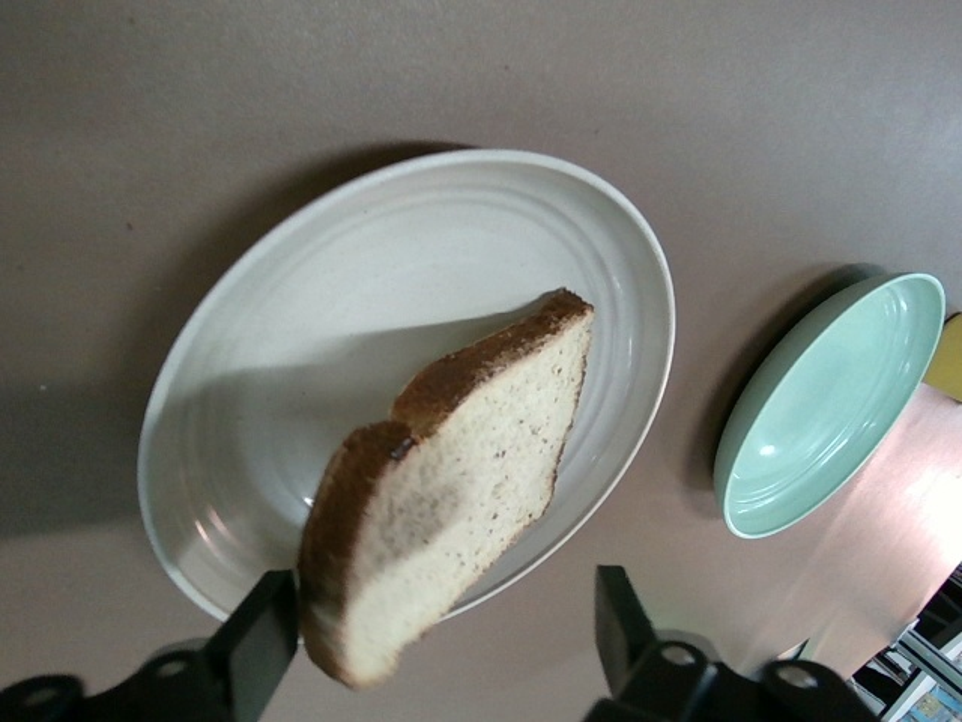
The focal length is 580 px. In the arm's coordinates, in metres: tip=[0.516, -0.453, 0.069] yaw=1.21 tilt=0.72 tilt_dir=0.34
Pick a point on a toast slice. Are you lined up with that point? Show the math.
Toast slice: at (453, 482)
Going straight down, the gripper lands at: (430, 556)
Error right in the picture ≈ 0.011 m
Error up in the picture ≈ 0.021 m
Picture right, in the arm's axes = (cos(yaw), sin(yaw)) = (cos(1.21), sin(1.21)) = (0.353, 0.936)
Picture up, in the arm's axes = (-sin(yaw), cos(yaw)) = (-0.936, 0.353)
Move = error right × picture right + error up × picture up = 0.011 × (0.353, 0.936) + 0.021 × (-0.936, 0.353) = (-0.016, 0.018) m
New position = tip + move = (0.516, -0.453) + (-0.016, 0.018) = (0.500, -0.435) m
Length of the move = √((-0.016)² + 0.018²) = 0.024 m
Lined up (within 0.02 m)? 0.024 ≥ 0.02, so no
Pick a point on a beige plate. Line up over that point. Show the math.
Beige plate: at (378, 271)
Going straight down, the gripper lands at: (430, 556)
Error right in the picture ≈ 0.015 m, after correcting for the viewing angle (in raw pixels, the point is left of the landing spot)
Error up in the picture ≈ 0.065 m
Picture right, in the arm's axes = (cos(yaw), sin(yaw)) = (cos(1.21), sin(1.21)) = (0.353, 0.936)
Picture up, in the arm's axes = (-sin(yaw), cos(yaw)) = (-0.936, 0.353)
Move = error right × picture right + error up × picture up = 0.015 × (0.353, 0.936) + 0.065 × (-0.936, 0.353) = (-0.056, 0.037) m
New position = tip + move = (0.516, -0.453) + (-0.056, 0.037) = (0.460, -0.416) m
Length of the move = √((-0.056)² + 0.037²) = 0.067 m
Lined up to begin with (within 0.02 m)? 0.067 ≥ 0.02, so no
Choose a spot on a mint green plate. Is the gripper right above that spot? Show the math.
Mint green plate: at (834, 403)
Going straight down, the gripper lands at: (430, 556)
Error right in the picture ≈ 0.334 m
Error up in the picture ≈ -0.117 m, after correcting for the viewing angle (in raw pixels, the point is above the landing spot)
Picture right, in the arm's axes = (cos(yaw), sin(yaw)) = (cos(1.21), sin(1.21)) = (0.353, 0.936)
Picture up, in the arm's axes = (-sin(yaw), cos(yaw)) = (-0.936, 0.353)
Move = error right × picture right + error up × picture up = 0.334 × (0.353, 0.936) + (-0.117) × (-0.936, 0.353) = (0.227, 0.271) m
New position = tip + move = (0.516, -0.453) + (0.227, 0.271) = (0.743, -0.182) m
Length of the move = √(0.227² + 0.271²) = 0.354 m
Lined up (within 0.02 m)? 0.354 ≥ 0.02, so no
